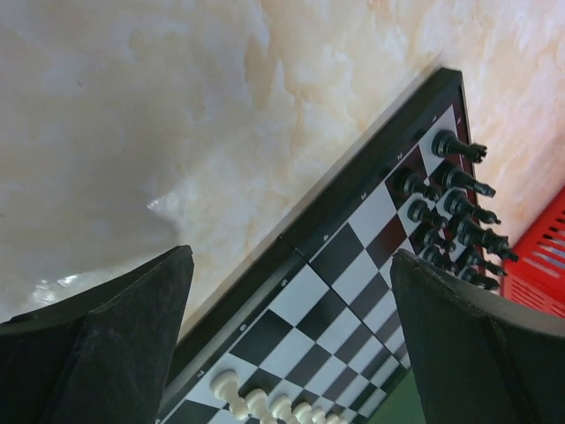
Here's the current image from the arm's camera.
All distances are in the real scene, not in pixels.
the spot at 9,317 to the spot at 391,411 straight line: 15in
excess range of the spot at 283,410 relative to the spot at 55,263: 4in
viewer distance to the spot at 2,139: 4in
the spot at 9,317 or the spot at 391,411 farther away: the spot at 391,411
